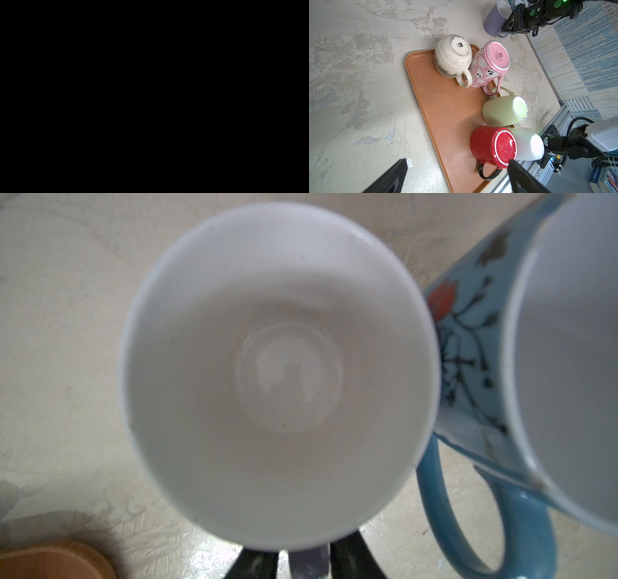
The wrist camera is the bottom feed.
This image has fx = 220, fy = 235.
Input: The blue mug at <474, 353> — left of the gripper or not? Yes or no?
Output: no
